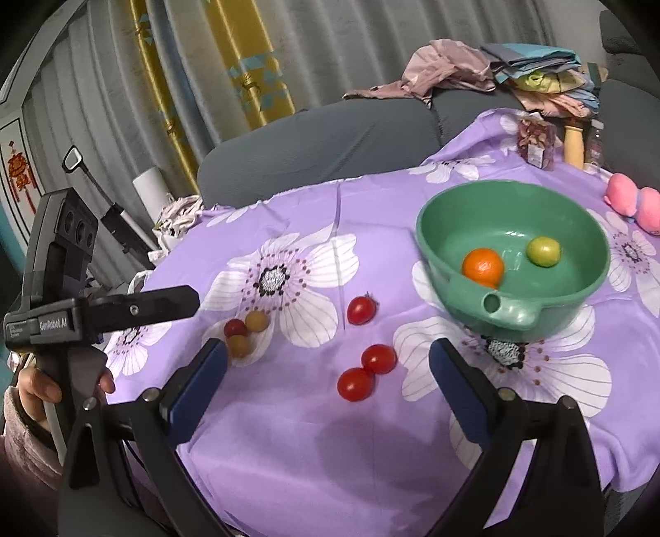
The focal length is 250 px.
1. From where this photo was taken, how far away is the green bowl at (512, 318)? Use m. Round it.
Roughly 0.13 meters.
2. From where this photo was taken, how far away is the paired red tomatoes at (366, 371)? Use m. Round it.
Roughly 0.19 meters.
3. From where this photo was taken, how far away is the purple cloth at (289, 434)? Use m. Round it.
Roughly 0.17 meters.
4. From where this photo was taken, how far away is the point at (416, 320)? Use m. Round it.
Roughly 0.20 meters.
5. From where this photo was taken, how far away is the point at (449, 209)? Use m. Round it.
Roughly 0.27 meters.
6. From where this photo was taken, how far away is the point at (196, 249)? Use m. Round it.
Roughly 0.54 meters.
